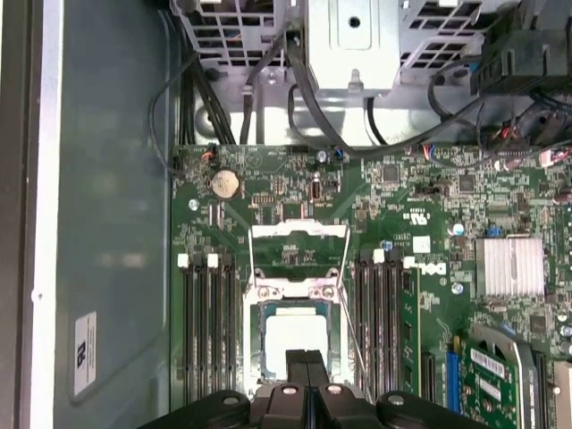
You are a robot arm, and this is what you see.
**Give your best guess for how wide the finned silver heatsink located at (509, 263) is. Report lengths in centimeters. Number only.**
4.8

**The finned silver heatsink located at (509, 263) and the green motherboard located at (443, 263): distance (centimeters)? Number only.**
4.6

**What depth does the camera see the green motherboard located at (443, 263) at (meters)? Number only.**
0.263

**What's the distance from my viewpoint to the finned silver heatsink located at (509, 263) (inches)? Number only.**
10.0

